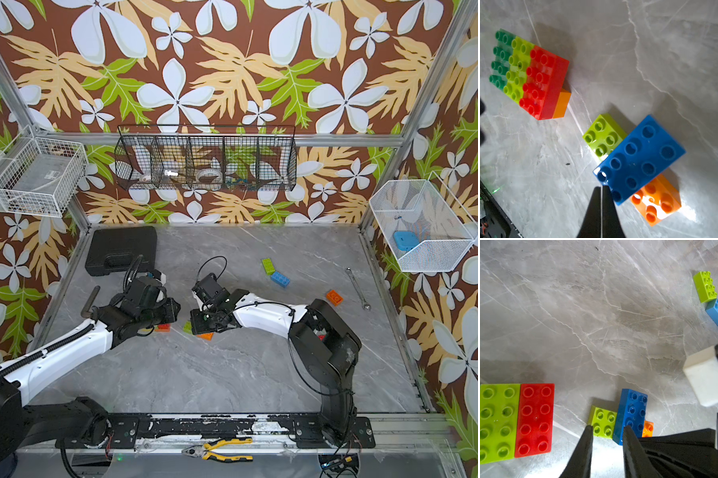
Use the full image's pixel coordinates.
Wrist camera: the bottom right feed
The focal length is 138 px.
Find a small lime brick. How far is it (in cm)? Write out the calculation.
Location: (602, 424)
Edge pixels: (588, 419), (614, 425)
Apparent size = sqrt((614 - 588)^2 + (425 - 419)^2) = 27 px
Physical size: about 3.6 cm
Depth = focal length * physical size / apparent size = 138 * 3.6 / 27 = 18.4 cm
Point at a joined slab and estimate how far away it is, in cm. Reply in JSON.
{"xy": [495, 424], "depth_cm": 12.4}
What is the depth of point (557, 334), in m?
0.194
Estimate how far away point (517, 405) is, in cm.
13.2
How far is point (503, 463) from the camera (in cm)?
15.2
